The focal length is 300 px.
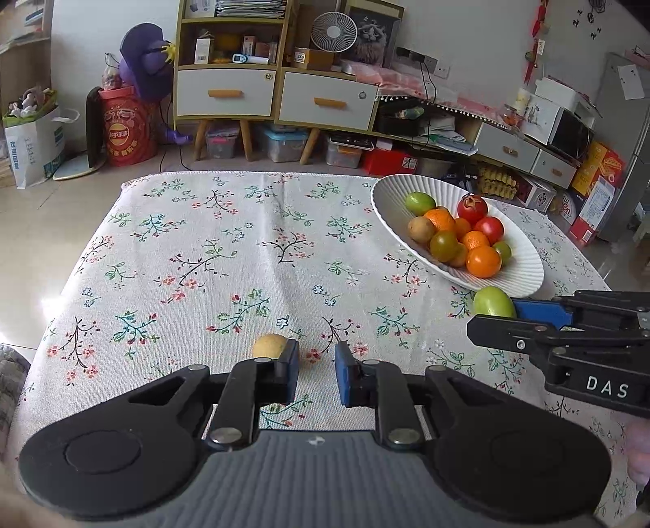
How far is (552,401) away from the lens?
19.2 cm

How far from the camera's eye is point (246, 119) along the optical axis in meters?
0.995

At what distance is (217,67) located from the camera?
0.822 metres

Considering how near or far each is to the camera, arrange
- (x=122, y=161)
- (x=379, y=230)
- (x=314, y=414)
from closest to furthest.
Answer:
(x=314, y=414), (x=379, y=230), (x=122, y=161)

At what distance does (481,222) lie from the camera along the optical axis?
0.297 meters

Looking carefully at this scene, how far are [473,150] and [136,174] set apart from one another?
1.420 meters

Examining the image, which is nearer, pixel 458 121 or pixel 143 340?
pixel 143 340

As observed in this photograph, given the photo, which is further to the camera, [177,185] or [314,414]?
[177,185]

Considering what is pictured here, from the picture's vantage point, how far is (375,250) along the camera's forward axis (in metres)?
0.296

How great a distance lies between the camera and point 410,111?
3.392 ft

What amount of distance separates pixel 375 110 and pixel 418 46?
0.506 metres

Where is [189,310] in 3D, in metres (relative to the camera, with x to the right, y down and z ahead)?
(-0.093, 0.024, 0.209)

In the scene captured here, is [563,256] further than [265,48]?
No

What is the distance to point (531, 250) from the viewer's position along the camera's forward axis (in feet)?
0.942

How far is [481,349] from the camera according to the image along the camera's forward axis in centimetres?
22.4

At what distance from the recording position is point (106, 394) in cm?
14.7

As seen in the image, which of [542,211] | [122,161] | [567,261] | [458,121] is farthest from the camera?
[542,211]

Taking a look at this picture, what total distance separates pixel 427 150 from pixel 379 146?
0.234 m

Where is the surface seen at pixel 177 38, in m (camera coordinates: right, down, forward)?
(-0.477, -0.828, 0.715)

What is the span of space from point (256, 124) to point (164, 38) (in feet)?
1.920

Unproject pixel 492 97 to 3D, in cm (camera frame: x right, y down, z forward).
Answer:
(96.4, -98.6, 122.7)

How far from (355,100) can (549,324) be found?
3.695 ft

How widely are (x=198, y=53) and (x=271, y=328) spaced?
1078 mm
